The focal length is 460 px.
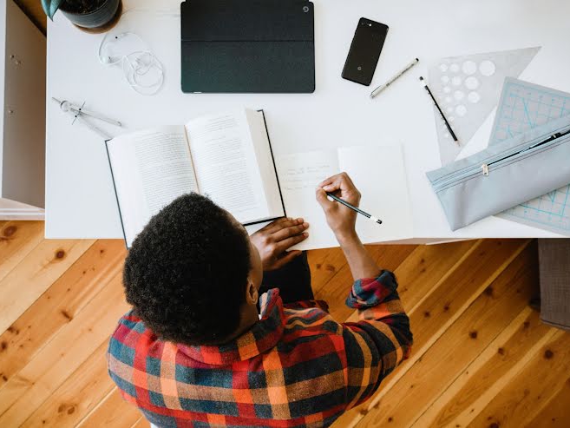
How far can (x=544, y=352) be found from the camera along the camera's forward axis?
60.8 inches

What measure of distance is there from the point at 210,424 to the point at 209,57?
72cm

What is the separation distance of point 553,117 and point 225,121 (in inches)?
27.0

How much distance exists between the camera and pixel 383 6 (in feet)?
3.32

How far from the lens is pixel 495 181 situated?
36.9 inches

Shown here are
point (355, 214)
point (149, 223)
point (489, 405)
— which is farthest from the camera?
point (489, 405)

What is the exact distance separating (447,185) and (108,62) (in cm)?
77

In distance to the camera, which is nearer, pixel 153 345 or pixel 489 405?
pixel 153 345

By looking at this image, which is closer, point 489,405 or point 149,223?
point 149,223

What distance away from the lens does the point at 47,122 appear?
3.18 feet

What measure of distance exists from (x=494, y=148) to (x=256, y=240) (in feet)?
1.74

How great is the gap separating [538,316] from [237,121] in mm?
1255

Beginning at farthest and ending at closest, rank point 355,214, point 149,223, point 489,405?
point 489,405, point 355,214, point 149,223

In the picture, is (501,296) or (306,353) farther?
(501,296)

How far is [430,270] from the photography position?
157 centimetres

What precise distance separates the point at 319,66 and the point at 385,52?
148 mm

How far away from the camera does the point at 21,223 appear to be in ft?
5.14

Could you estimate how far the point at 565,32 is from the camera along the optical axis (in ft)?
3.24

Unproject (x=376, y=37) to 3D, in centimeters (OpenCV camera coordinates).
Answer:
(20, -39, 100)

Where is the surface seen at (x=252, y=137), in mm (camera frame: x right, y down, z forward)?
(-68, -157, 933)

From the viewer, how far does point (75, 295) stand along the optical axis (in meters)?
1.56

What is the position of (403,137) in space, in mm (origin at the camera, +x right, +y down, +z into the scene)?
(256, -165, 989)

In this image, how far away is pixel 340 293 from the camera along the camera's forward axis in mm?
1557
